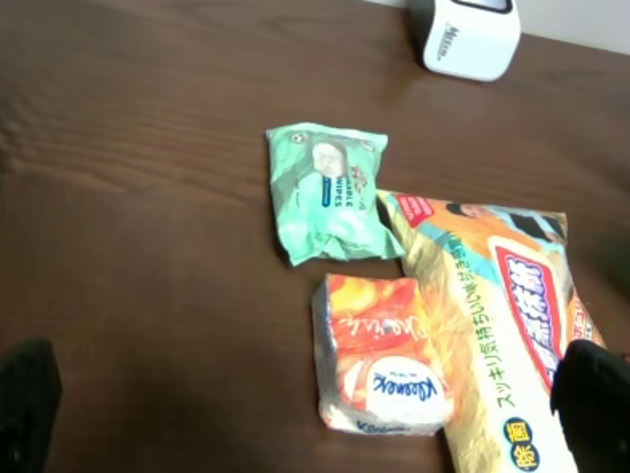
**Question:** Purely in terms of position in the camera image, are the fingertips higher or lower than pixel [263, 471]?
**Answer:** Higher.

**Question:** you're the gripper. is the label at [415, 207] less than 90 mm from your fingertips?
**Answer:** No.

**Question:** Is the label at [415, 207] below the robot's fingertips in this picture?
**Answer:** No.

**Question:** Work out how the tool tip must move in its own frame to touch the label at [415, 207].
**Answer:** 68 mm to the right, 78 mm down and 205 mm forward.

